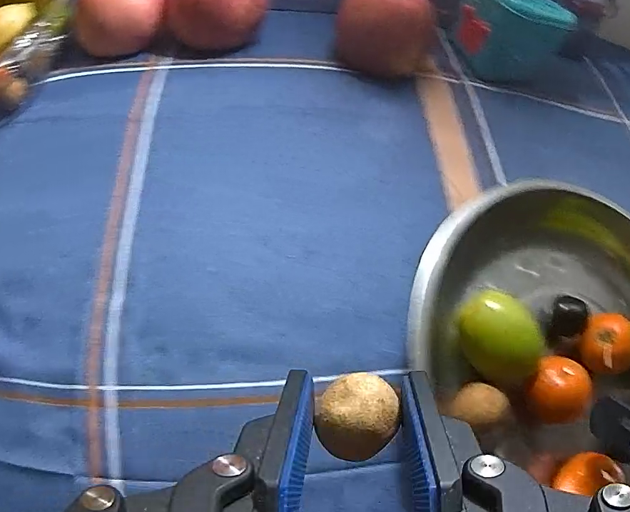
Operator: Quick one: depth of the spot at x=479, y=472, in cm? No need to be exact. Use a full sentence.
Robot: The spot at x=479, y=472 lies at roughly 7 centimetres from the camera.
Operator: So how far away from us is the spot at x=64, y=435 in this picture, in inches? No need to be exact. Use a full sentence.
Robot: Along the camera's viewing axis, the spot at x=64, y=435 is 7 inches out.
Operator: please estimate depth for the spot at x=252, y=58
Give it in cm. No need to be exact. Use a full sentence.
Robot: Relative to the camera, the spot at x=252, y=58 sits at a depth of 31 centimetres.
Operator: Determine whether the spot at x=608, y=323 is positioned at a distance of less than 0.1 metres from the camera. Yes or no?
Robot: No.
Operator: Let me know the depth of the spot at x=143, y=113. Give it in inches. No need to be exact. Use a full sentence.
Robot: From where the picture was taken, the spot at x=143, y=113 is about 11 inches away.
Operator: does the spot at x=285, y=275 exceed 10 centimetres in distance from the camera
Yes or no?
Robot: Yes.
